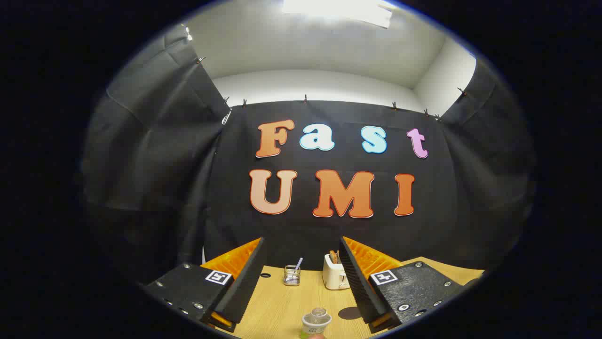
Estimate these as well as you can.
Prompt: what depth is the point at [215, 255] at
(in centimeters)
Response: 73.0

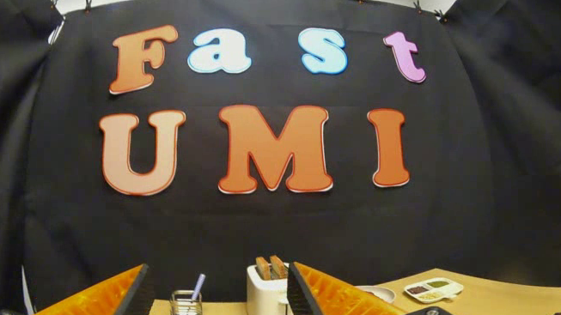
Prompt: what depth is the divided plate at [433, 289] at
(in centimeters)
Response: 63.9

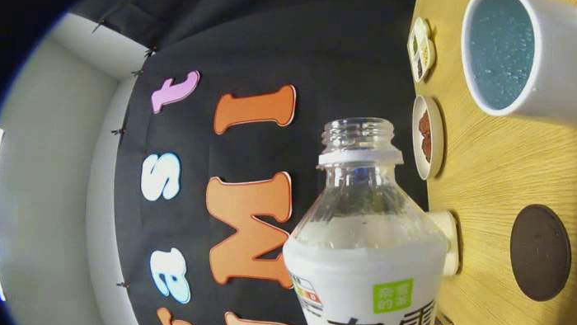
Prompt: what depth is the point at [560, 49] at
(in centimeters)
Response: 4.9

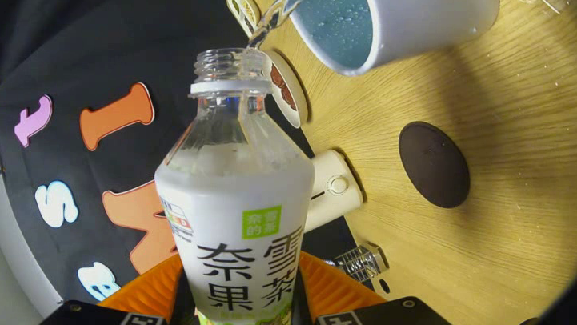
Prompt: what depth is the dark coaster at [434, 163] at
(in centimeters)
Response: 23.3

